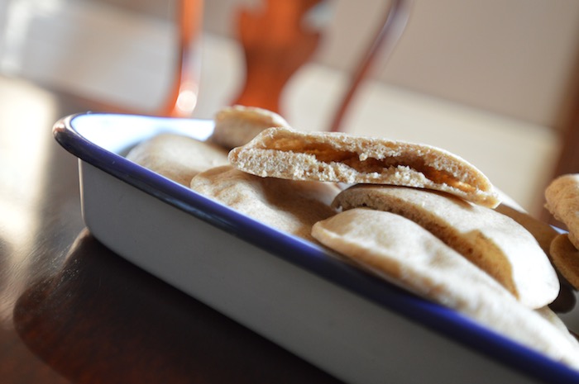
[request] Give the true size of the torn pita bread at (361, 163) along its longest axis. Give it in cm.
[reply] Roughly 13 centimetres
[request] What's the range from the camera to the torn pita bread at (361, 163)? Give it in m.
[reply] Roughly 0.46 metres
